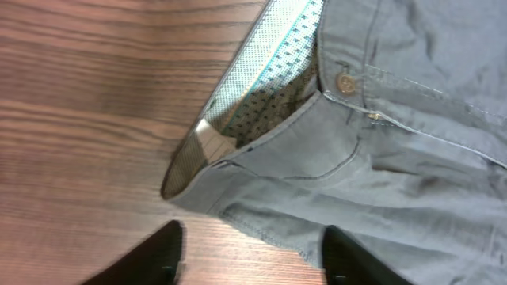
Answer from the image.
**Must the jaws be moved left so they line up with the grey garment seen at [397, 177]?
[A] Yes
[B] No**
[B]

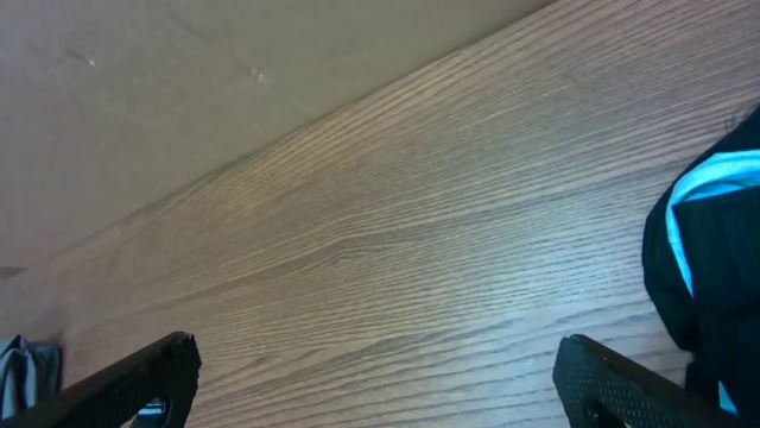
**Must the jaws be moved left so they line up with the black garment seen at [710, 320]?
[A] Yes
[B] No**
[B]

